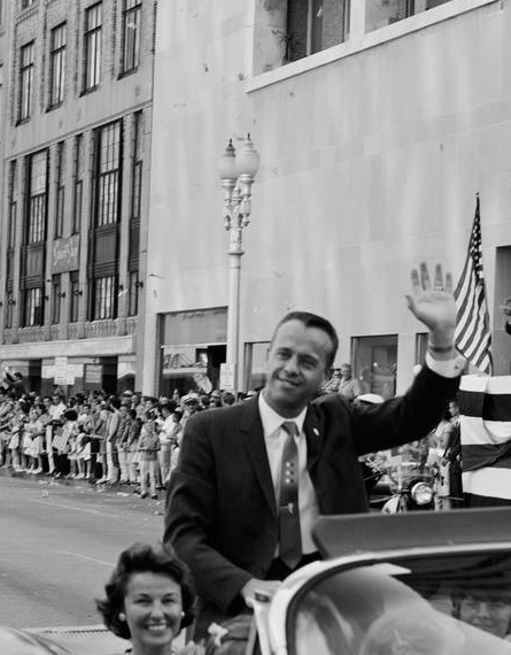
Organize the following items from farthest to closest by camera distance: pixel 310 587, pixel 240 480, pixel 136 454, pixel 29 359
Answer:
pixel 29 359 → pixel 136 454 → pixel 240 480 → pixel 310 587

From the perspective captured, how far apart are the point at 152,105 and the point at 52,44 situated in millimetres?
11413

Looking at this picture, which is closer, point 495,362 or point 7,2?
point 495,362

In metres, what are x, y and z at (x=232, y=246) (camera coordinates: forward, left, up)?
(25.97, 0.38, 1.32)

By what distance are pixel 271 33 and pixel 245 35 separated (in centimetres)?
87

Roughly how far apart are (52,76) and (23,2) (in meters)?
5.04

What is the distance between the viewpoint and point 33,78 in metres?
57.4

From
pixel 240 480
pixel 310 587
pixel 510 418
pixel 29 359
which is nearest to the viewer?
pixel 310 587

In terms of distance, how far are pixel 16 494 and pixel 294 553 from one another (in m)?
24.8

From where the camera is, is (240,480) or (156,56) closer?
(240,480)

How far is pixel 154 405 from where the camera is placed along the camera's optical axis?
3207 cm

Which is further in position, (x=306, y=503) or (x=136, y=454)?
(x=136, y=454)

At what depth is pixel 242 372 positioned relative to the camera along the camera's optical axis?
35.4 metres

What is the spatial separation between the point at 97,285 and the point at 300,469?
146 feet

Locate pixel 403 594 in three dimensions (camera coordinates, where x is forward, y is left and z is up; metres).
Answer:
(2.98, -0.28, -0.51)

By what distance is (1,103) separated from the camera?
61.1 metres

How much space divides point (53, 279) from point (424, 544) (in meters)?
50.5

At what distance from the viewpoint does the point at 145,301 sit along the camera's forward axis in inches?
1651

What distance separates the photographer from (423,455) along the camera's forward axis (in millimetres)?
21185

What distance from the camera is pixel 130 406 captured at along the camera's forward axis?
33150mm

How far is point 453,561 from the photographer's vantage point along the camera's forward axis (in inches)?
120

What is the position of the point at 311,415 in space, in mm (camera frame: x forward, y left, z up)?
(4866, -174, -272)

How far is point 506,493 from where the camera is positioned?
1536 centimetres
